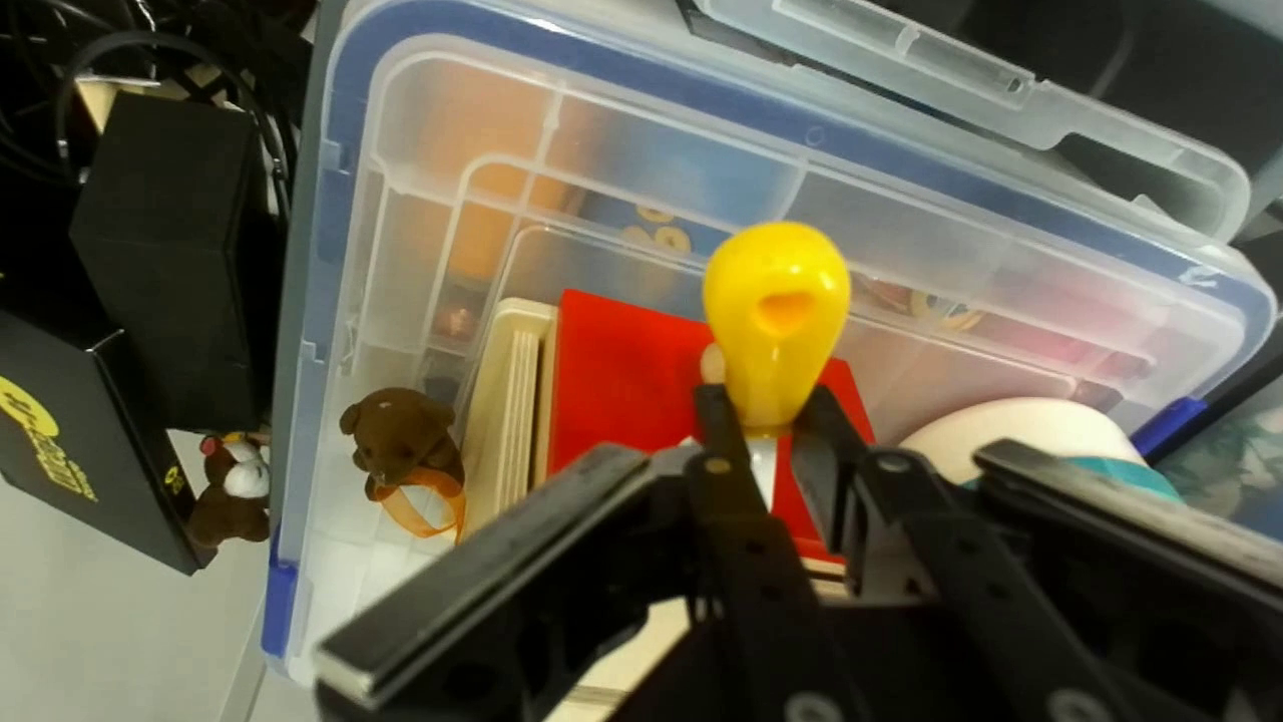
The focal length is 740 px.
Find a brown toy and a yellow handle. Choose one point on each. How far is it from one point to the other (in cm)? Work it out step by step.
Brown toy: at (229, 514), depth ≈ 47.9 cm
Yellow handle: at (777, 279), depth ≈ 14.0 cm
Gap in the image plane ≈ 31.6 cm
Depth gap = 47.9 - 14.0 = 33.9 cm
Distance = √(gap in the image plane² + depth gap²) = √(31.6² + 33.9²) = 46.3 cm
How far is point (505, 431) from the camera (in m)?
0.231
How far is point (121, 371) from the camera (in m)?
0.363
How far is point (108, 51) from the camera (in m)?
0.298
